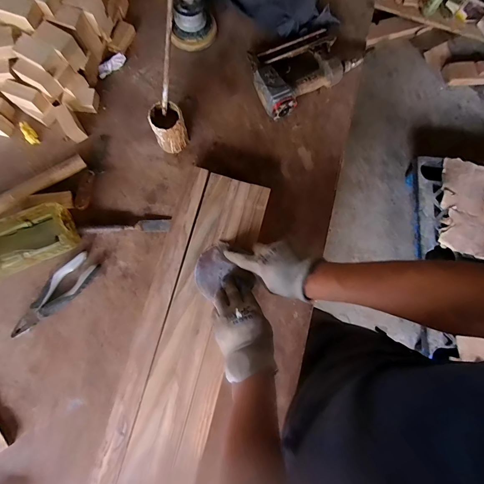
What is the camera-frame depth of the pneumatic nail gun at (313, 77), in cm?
66.4
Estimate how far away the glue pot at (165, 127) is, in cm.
59.2
